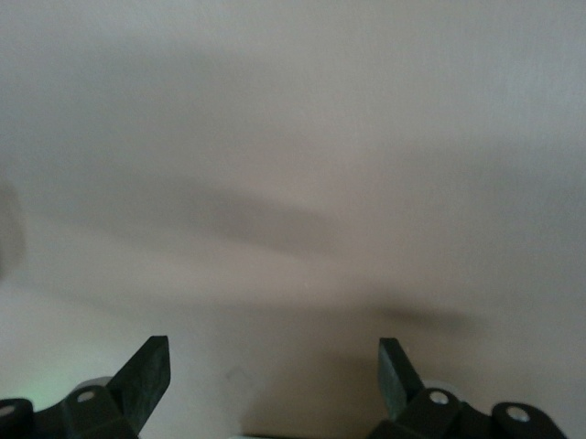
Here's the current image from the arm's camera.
Report the depth value at the surface at (320,249). [cm] -> Somewhere near 26.1 cm.
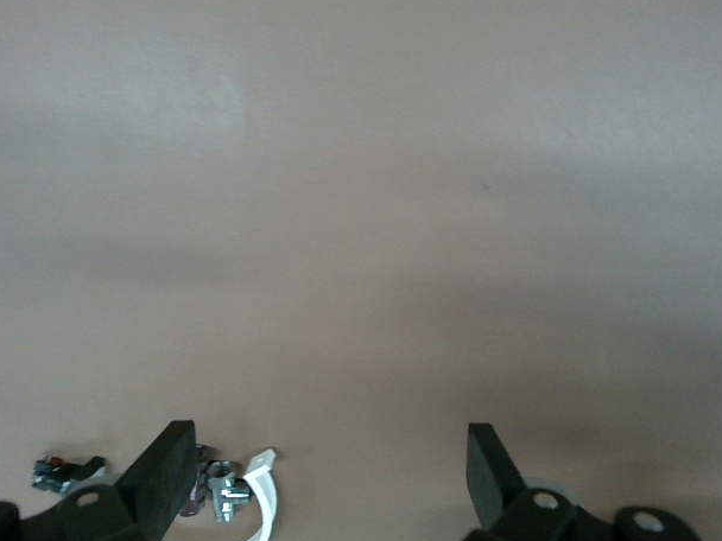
Report the depth value at the surface at (331,450). [cm] -> Somewhere near 43.4 cm.
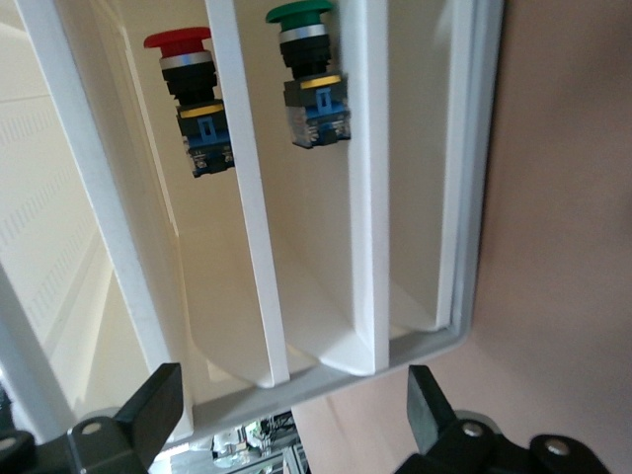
Report the depth value at the surface at (602,34). [cm] -> Somewhere near 16.9 cm.
